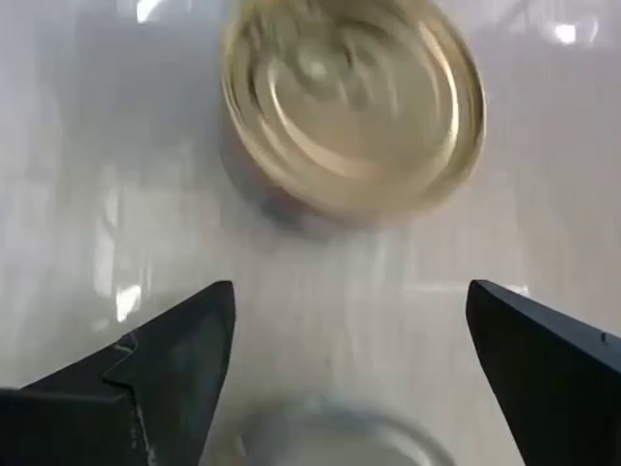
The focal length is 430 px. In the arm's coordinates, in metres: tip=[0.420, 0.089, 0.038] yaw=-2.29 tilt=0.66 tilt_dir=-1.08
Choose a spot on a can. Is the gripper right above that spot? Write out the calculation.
Can: pixel (353, 95)
Going straight down, the gripper lands at: (316, 316)
Error right in the image: about 0.000 m
Error up in the image: about 0.062 m
Image right, in the arm's axes = (cos(yaw), sin(yaw)) = (cos(-2.29), sin(-2.29)) = (-0.659, -0.752)
Image up, in the arm's axes = (-sin(yaw), cos(yaw)) = (0.752, -0.659)
Move = error right * image right + error up * image up = 0.000 * (-0.659, -0.752) + 0.062 * (0.752, -0.659) = (0.047, -0.041) m
Goal = tip + move = (0.420, 0.089) + (0.047, -0.041) = (0.467, 0.048) m
Length of the move = sqrt(0.047^2 + (-0.041)^2) = 0.062 m
Lined up (within 0.02 m)? 0.062 >= 0.02, so no
